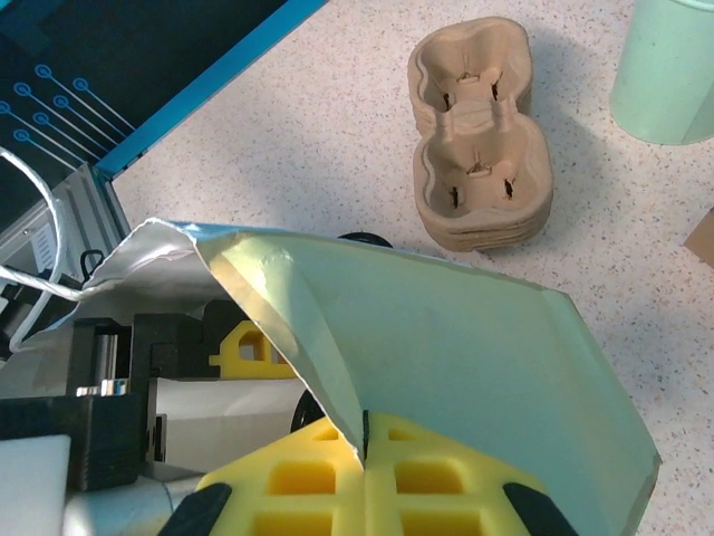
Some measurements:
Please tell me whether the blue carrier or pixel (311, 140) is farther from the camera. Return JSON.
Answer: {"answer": null}
Range to the brown pulp cup carrier? [cm] No need to be exact. Return JSON.
Answer: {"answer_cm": 37}
Give the depth of pixel (464, 482) relative to the camera. [cm] No need to be exact. Return JSON.
Answer: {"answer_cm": 7}
